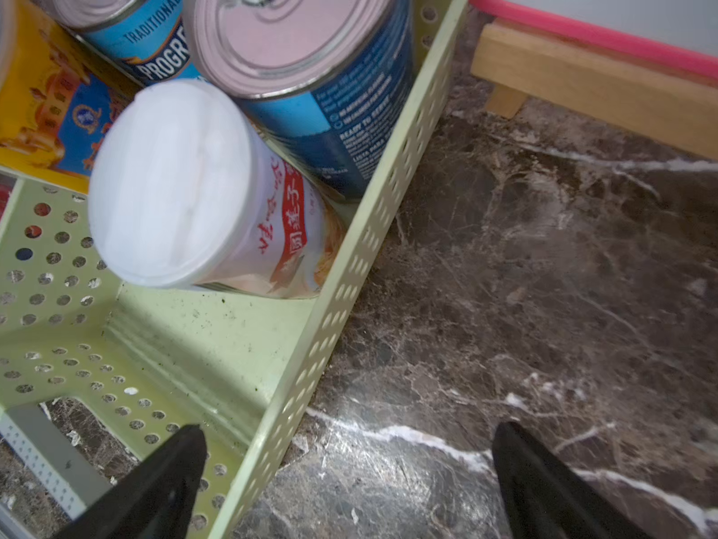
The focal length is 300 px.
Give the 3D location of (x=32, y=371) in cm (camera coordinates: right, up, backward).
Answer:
(-21.4, -6.2, -18.6)

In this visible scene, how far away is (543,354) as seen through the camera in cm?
17.6

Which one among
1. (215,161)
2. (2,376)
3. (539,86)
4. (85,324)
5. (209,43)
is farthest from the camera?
(85,324)

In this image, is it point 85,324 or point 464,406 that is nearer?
point 464,406

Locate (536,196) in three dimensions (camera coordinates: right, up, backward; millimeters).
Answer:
(105, 40, -184)

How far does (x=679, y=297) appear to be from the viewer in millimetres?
164

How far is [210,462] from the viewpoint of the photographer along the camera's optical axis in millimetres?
188

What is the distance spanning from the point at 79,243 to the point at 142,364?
0.097 m

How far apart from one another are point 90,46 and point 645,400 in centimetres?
32.9

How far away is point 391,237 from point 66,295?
0.803 feet

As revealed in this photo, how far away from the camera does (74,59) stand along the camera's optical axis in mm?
129

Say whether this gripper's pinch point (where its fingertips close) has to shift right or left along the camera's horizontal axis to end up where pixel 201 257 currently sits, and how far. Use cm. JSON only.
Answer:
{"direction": "left", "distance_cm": 4.3}

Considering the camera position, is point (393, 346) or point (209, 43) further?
point (393, 346)

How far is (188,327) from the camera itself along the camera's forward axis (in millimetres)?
231

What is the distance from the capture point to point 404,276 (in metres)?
0.198

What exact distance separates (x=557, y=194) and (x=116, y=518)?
0.224 meters

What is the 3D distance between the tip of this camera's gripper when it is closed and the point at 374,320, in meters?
0.107

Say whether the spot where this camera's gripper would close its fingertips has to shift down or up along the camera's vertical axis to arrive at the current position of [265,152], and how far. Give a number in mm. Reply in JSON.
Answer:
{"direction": "up", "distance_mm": 87}

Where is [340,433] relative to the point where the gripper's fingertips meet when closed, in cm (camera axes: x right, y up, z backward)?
(-0.9, -5.0, -10.3)

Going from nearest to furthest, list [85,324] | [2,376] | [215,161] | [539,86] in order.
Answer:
1. [215,161]
2. [539,86]
3. [2,376]
4. [85,324]

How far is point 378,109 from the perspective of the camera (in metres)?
0.125

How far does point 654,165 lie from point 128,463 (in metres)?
0.408

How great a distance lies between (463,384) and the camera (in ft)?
0.603

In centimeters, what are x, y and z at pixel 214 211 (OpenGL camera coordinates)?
(-4.3, 1.6, -8.9)

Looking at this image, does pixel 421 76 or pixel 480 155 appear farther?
pixel 480 155

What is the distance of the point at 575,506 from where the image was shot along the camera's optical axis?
2.49 inches

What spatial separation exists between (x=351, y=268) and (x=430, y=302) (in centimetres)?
7.8
